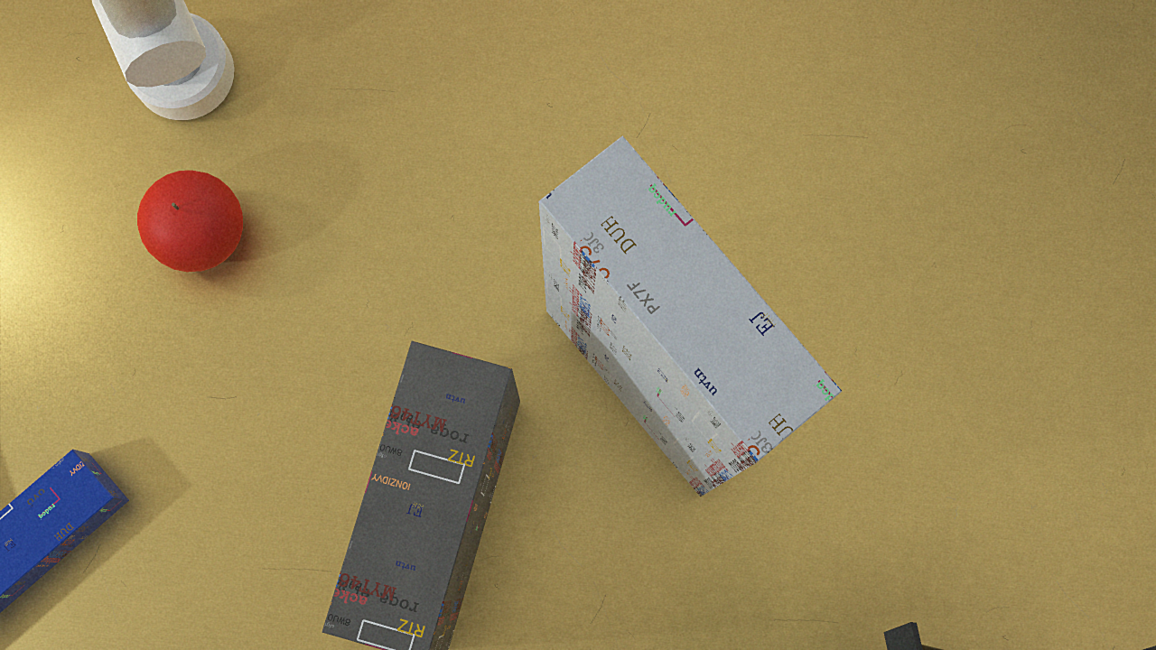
farther item, the surface at <827, 313> vs the surface at <476, 418> - The surface at <827, 313>
the surface at <889, 619> distance from viewpoint - 98 cm
camera range to the box at <425, 503> - 83 cm
distance camera to the surface at <247, 411> - 100 cm
camera-to-surface at <611, 406> distance - 100 cm
depth of the surface at <68, 562> - 98 cm
the surface at <1113, 49> z distance from camera - 106 cm
the surface at <611, 406> → the box at <425, 503> length - 22 cm
